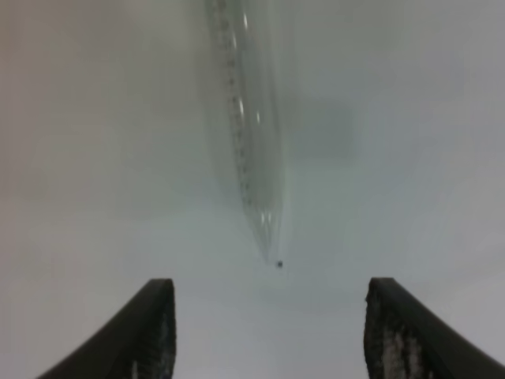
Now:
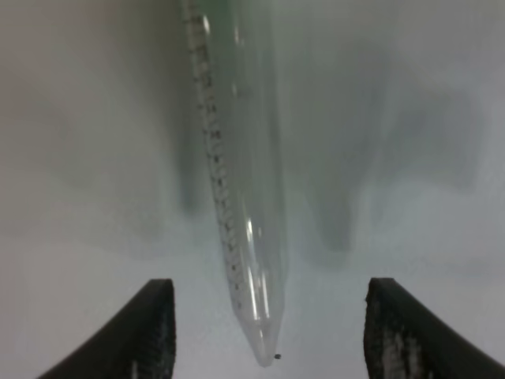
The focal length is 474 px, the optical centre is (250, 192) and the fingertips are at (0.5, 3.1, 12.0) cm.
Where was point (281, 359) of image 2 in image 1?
[283, 269]
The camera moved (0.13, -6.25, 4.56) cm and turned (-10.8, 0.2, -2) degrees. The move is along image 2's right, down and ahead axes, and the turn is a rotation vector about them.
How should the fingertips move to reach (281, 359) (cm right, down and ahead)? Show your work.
Match in image 1: (283, 269)
Lens distortion: small
Corrected for the turn = (283, 269) rotated by (10.8, -0.2, 2) degrees = (280, 180)
Parallax in y = 180 - 359 = -179 px
Pixels from centre = 180 - 192 = -12 px
Depth = (focal length · move down - pixels from centre · move ahead) / parallax = (474 · (-6.25) - (-12) · 4.56) / (-179) = (-2962.5 - (-54.72)) / (-179) = -2907.78 / (-179) = 16.2 cm
Right of the camera = (x - centre x) · depth / focal length = (281 - 250) · 16.2 / 474 = 1.1 cm
Down from the camera = (y - centre y) · depth / focal length = (359 - 192) · 16.2 / 474 = 5.7 cm
Offset = (right, down, depth) - fingertips = (1.1, 5.7, 16.2) - (0.5, 3.1, 12.0) = (0.6, 2.6, 4.2) cm
Between the fingers? no
